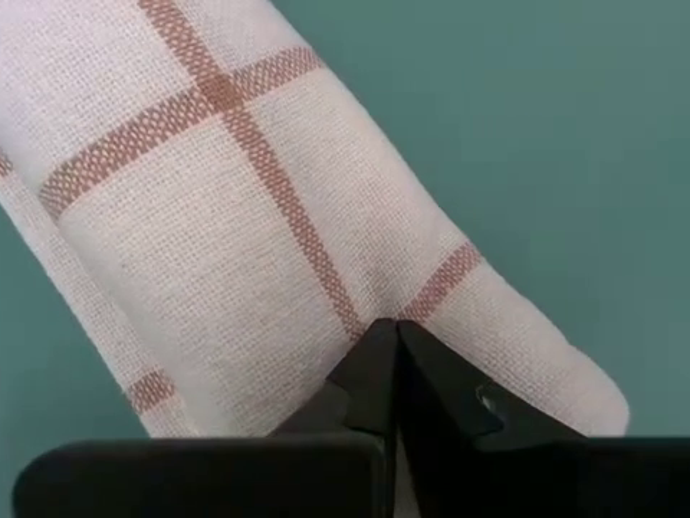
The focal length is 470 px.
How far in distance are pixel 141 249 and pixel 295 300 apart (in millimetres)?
34

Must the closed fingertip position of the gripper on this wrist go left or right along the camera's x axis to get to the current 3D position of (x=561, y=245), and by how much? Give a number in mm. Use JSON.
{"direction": "right", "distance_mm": 47}

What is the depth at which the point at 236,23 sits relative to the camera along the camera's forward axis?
102 mm

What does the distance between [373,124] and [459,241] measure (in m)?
0.034

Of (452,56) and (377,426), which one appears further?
(452,56)

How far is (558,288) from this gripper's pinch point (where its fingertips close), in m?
0.049

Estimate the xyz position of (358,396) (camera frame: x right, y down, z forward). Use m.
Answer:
(0.002, 0.020, 0.069)

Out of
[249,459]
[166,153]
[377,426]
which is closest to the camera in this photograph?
[249,459]

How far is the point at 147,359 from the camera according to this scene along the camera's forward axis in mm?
105

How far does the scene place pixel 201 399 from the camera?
0.338ft

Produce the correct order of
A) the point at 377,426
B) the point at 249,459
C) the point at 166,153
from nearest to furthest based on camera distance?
1. the point at 249,459
2. the point at 377,426
3. the point at 166,153

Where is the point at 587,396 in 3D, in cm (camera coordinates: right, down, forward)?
(5.7, 3.2, 10.7)

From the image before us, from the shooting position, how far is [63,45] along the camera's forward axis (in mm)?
95

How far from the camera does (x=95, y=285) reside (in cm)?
10.6

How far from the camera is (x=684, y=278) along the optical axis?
127 mm

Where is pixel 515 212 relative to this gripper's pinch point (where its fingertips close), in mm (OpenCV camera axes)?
(34, -33, 14)

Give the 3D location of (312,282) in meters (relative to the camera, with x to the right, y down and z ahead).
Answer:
(-0.007, 0.005, 0.103)

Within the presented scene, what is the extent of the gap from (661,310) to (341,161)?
0.097 meters

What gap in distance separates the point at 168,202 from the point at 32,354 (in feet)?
0.163

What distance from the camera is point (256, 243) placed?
3.94 inches

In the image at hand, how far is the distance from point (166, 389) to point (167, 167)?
5.0 cm

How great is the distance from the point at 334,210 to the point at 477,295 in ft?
0.123

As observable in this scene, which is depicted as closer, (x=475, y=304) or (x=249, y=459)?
(x=249, y=459)

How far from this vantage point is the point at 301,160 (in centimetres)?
10.3

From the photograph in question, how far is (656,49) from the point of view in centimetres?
13.3
